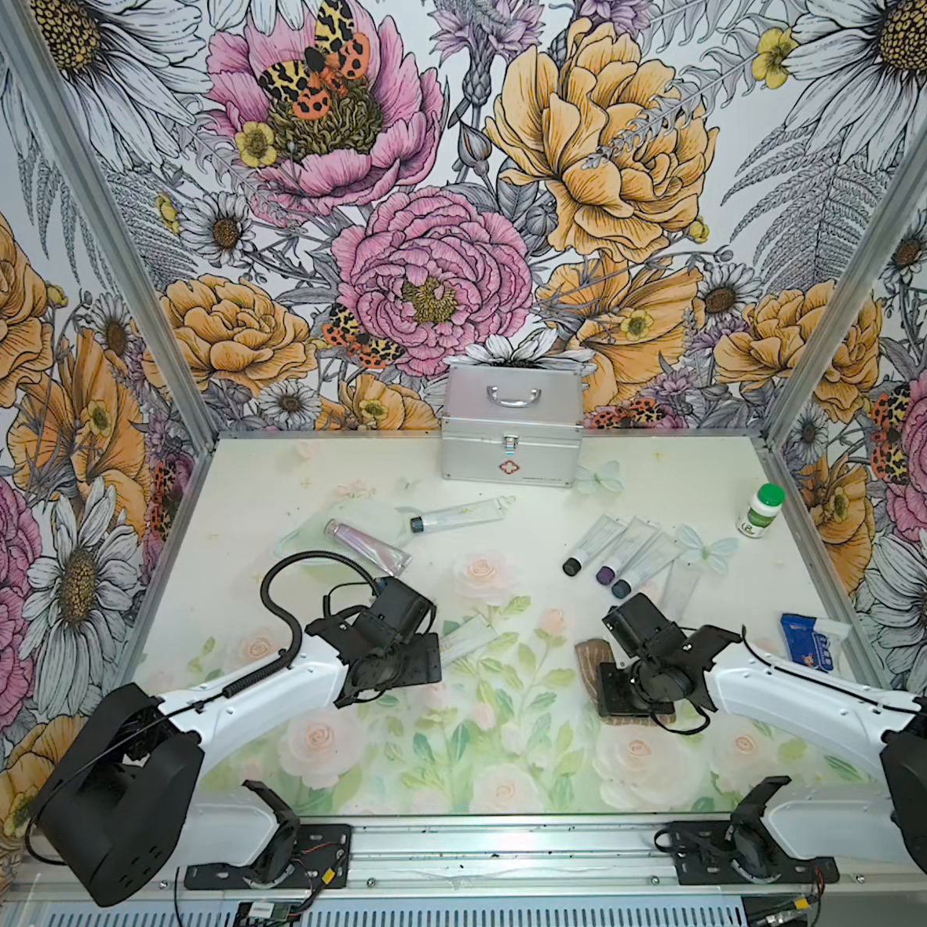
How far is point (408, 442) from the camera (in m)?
1.25
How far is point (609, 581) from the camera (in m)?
1.00
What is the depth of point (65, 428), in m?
0.84
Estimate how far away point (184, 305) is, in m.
1.04
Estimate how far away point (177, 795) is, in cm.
43.1
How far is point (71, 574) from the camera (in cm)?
85.4
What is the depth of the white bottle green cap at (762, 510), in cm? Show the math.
Actual span ≈ 10.8 cm
Edges: (747, 536), (778, 485)
Span in the image = sqrt((778 - 747)^2 + (536 - 485)^2) = 60 px
Focal length ≈ 600 px
Distance from the camera = focal length * actual span / span in the image = 600 * 10.8 / 60 = 108.0 cm
